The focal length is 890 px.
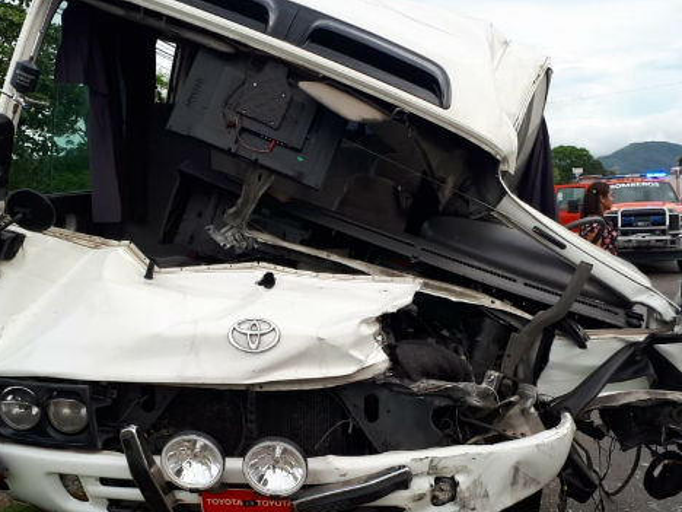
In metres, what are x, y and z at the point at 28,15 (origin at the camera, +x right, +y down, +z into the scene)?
(-1.28, -0.99, 3.63)

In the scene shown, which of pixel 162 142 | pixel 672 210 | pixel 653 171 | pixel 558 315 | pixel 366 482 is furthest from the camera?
pixel 653 171

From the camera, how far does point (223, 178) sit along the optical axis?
13.3ft

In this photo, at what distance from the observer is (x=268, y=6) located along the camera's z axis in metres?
3.44

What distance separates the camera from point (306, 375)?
9.60 ft

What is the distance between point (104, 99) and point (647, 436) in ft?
9.59

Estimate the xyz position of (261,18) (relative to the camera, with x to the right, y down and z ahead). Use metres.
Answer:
(-0.31, -0.93, 3.48)

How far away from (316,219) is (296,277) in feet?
1.99

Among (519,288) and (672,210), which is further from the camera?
(672,210)

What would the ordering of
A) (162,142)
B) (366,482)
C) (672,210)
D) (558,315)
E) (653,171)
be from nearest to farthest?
(366,482) → (558,315) → (162,142) → (672,210) → (653,171)

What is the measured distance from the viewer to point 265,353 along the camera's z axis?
2.90 meters

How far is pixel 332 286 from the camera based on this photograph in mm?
3305

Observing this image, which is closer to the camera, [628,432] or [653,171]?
[628,432]

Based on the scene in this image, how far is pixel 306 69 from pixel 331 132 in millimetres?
289

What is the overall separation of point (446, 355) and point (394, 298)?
334 mm

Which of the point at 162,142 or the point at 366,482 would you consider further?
the point at 162,142

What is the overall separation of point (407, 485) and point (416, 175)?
1.55 meters

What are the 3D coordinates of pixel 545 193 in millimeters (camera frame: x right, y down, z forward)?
(1226, -375, 5322)

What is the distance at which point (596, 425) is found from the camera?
415 centimetres

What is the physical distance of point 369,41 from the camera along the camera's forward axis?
3373mm

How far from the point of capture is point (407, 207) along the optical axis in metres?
4.06

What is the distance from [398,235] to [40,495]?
179 cm

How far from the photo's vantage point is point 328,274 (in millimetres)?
3375
